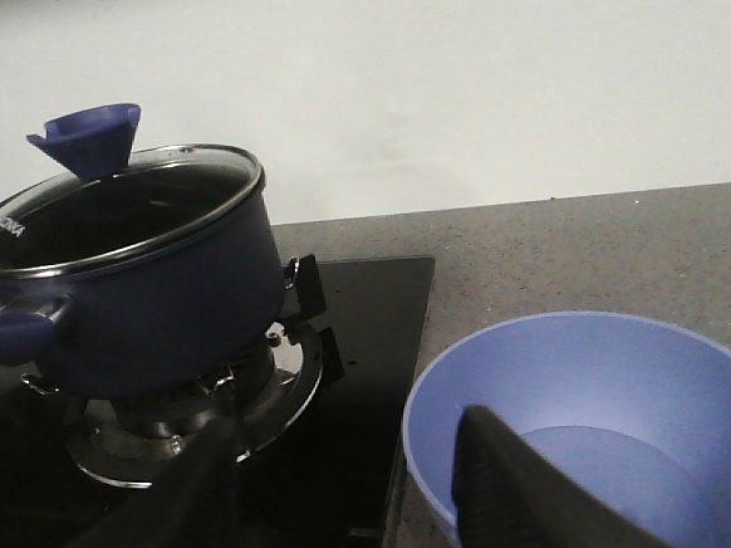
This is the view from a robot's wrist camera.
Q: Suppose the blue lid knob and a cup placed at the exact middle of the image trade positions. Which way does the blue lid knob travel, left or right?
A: right
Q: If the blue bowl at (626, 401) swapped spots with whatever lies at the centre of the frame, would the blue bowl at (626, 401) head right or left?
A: left
